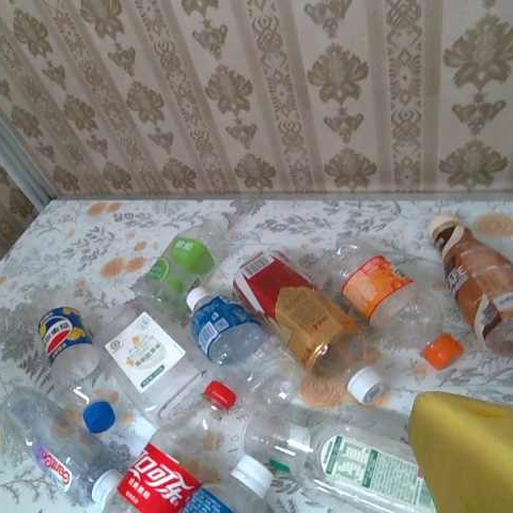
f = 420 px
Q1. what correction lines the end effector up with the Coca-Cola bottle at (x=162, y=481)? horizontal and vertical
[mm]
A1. 28 mm to the left and 238 mm down

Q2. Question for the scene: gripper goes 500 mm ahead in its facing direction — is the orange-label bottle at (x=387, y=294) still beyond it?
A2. No

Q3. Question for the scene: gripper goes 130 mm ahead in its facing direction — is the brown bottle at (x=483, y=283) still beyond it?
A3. Yes

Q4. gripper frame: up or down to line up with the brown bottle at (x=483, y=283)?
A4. Down

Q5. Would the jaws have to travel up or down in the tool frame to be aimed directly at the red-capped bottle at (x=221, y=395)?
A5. Down

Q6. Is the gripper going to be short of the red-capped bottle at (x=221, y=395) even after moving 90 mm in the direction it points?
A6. Yes

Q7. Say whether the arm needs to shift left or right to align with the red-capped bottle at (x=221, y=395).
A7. Right

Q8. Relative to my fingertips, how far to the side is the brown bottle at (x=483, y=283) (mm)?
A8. 247 mm to the right

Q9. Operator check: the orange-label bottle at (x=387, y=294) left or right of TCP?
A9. Right

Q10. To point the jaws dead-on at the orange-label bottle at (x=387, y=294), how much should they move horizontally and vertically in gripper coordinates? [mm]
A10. 179 mm to the right and 126 mm down

